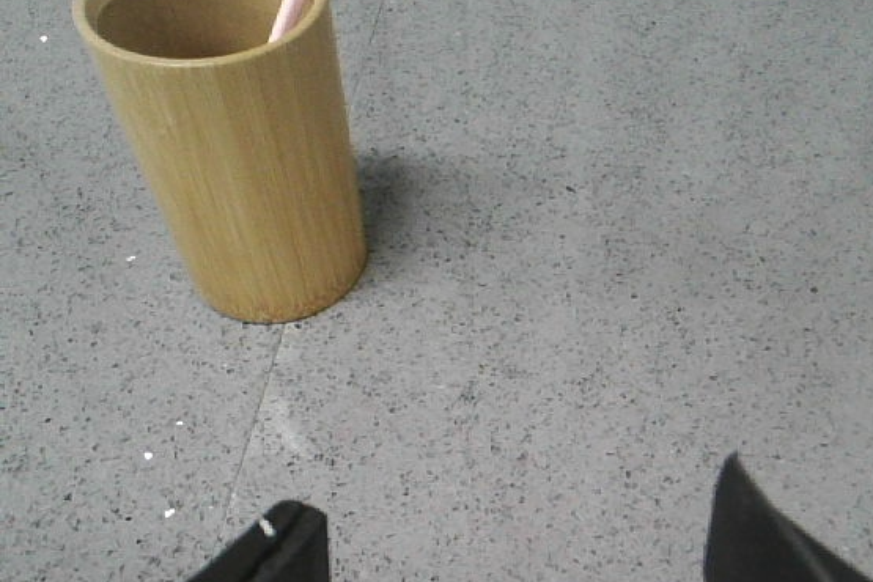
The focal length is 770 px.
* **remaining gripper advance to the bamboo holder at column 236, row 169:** 6.9 inches
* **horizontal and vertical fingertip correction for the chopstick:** left: 3.0 inches / up: 3.3 inches
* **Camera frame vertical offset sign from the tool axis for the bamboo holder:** up
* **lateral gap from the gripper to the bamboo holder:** left: 3.7 inches
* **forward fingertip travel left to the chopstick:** 7.8 inches
